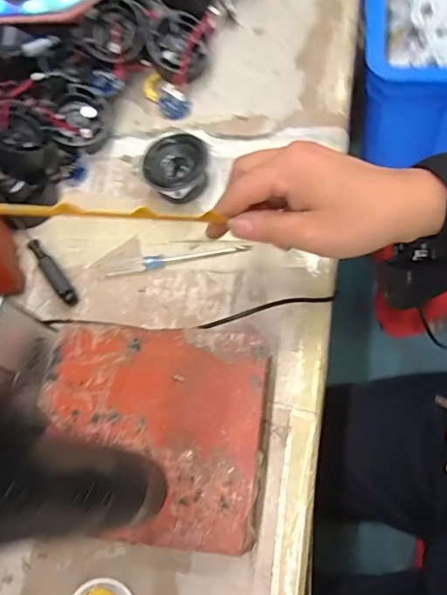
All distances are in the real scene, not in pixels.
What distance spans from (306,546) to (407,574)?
0.29 meters

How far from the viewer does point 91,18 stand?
453 mm

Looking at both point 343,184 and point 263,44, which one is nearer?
point 343,184

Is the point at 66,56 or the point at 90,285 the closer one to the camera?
the point at 90,285

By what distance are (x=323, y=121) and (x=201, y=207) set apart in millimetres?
132

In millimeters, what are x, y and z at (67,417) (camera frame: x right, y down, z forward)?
(-98, 76, 318)

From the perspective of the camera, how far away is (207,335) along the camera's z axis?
32.1cm

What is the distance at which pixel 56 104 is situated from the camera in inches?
17.32

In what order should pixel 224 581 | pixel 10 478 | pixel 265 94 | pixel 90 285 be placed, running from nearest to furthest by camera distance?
pixel 10 478
pixel 224 581
pixel 90 285
pixel 265 94

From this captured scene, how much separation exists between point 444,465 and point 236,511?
26.8cm

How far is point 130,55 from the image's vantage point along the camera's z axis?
45.1 centimetres

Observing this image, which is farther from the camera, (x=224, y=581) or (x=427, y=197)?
(x=224, y=581)

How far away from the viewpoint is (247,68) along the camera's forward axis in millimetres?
472

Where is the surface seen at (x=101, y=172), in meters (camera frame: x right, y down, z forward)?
(-0.106, -0.110, 0.449)

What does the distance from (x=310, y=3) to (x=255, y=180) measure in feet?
1.05

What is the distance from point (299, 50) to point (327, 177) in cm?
27.1

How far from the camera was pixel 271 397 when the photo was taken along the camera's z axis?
33.5cm

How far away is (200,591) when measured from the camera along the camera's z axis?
29.7cm

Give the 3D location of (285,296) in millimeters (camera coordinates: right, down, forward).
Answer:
(48, -1, 362)

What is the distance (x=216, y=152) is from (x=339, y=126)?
0.11 metres

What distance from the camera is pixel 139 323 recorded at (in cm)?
37.9

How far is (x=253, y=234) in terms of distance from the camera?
11.33 inches

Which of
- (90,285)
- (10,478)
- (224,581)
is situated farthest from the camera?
(90,285)
